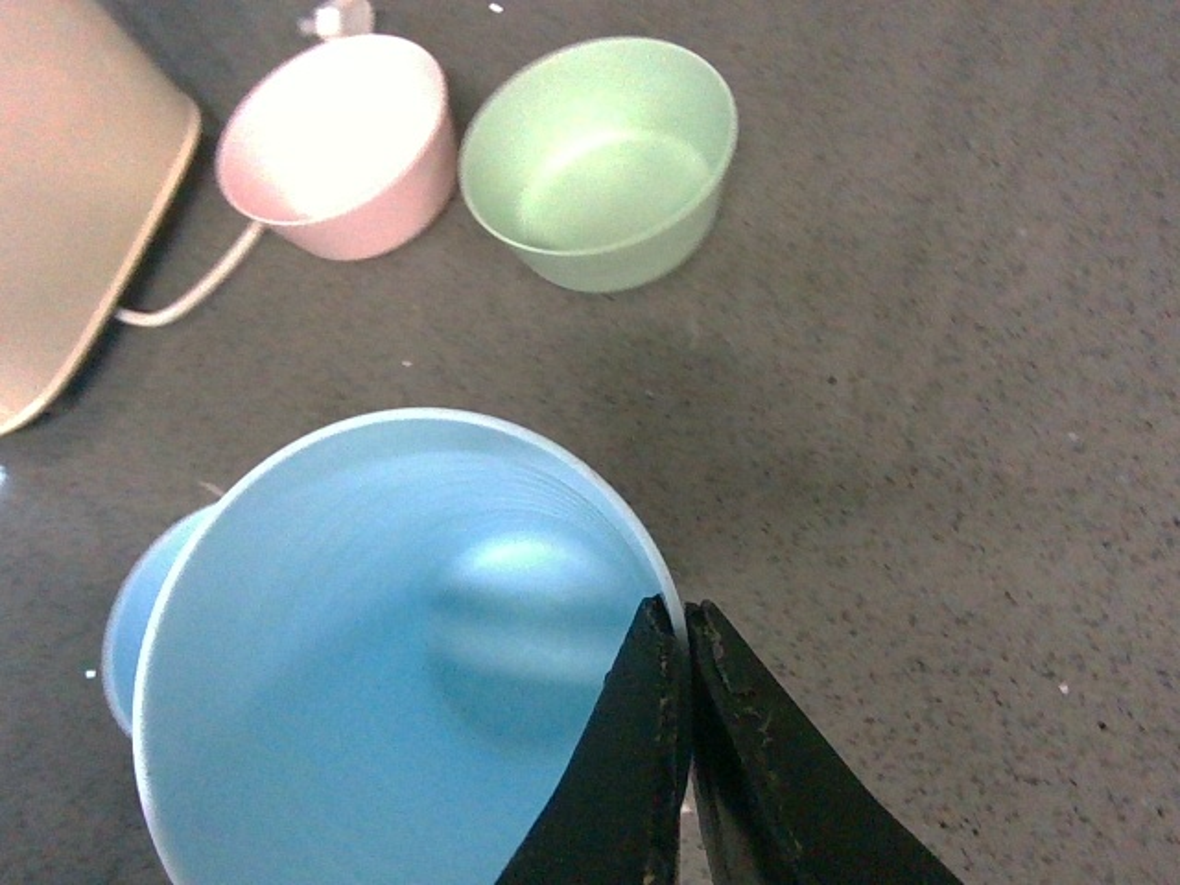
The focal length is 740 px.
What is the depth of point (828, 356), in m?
0.297
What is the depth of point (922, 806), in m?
0.231
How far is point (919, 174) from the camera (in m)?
0.320
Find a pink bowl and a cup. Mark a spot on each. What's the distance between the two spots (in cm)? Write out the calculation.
Pink bowl: at (338, 148), depth ≈ 39.2 cm
Cup: at (596, 157), depth ≈ 35.8 cm
Offset across the image ≈ 14.0 cm
Depth offset = 39.2 - 35.8 = 3.4 cm
Straight-line distance = √(offset across the image² + depth offset²) = √(14.0² + 3.4²) = 14.4 cm
